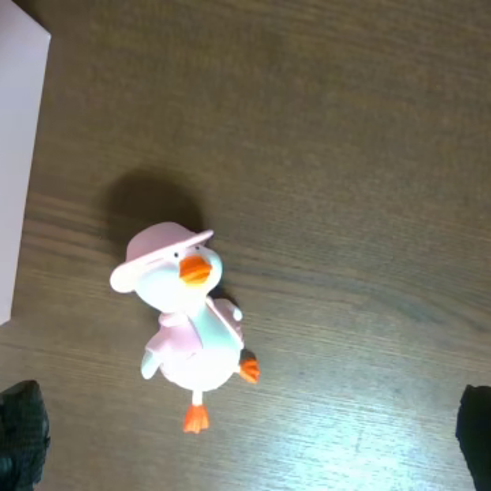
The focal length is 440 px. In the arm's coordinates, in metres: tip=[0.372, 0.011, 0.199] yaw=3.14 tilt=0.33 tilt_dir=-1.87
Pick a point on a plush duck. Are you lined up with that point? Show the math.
Plush duck: at (169, 270)
Where the gripper would land: (228, 262)
Gap right in the picture: about -0.034 m
Gap up in the picture: about 0.004 m
Picture right, in the arm's axes = (cos(yaw), sin(yaw)) = (cos(3.14), sin(3.14)) = (-1.000, 0.002)
Picture up, in the arm's axes = (-sin(yaw), cos(yaw)) = (-0.002, -1.000)
Move = gap right * picture right + gap up * picture up = -0.034 * (-1.000, 0.002) + 0.004 * (-0.002, -1.000) = (0.034, -0.004) m
New position = tip + move = (0.372, 0.011) + (0.034, -0.004) = (0.406, 0.007) m
Length of the move = sqrt(0.034^2 + (-0.004)^2) = 0.034 m
Lined up (within 0.02 m)? 0.034 >= 0.02, so no
